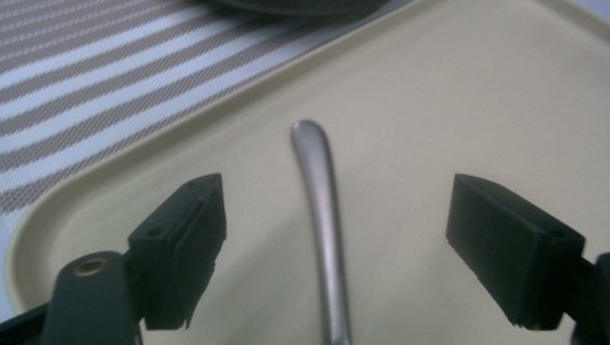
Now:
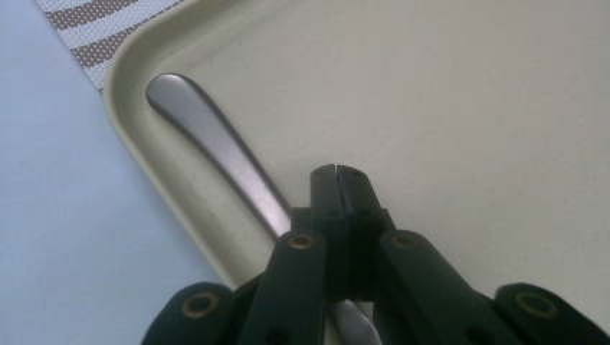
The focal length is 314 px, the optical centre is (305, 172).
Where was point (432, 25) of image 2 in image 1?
[338, 170]
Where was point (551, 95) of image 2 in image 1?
[445, 237]
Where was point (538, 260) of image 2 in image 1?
out of view
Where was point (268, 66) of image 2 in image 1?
hidden
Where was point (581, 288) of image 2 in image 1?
out of view
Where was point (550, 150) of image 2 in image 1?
[444, 294]
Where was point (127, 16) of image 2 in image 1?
[59, 161]
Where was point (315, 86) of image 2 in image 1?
hidden
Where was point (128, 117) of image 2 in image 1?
[32, 270]
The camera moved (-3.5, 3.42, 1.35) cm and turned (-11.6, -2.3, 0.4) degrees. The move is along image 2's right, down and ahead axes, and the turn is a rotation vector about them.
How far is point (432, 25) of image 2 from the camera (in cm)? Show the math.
Match in image 1: (338, 170)
Lens distortion: small
Corrected for the turn = (338, 170) rotated by (11.6, 2.3, -0.4) degrees = (351, 105)
Shift in x = 351 - 432 = -81 px
Pixels from centre = 351 - 305 = 46 px
Depth = (focal length * move right - pixels from centre * move ahead) / shift = (314 * (-3.5) - 46 * 1.35) / (-81) = (-1099 - 62.1) / (-81) = -1161.1 / (-81) = 14.3 cm
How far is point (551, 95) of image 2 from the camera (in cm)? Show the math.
Match in image 1: (445, 237)
Lens distortion: small
Corrected for the turn = (445, 237) rotated by (11.6, 2.3, -0.4) degrees = (458, 172)
Shift in x = 458 - 551 = -93 px
Pixels from centre = 458 - 305 = 153 px
Depth = (focal length * move right - pixels from centre * move ahead) / shift = (314 * (-3.5) - 153 * 1.35) / (-93) = (-1099 - 206.55) / (-93) = -1305.55 / (-93) = 14.0 cm
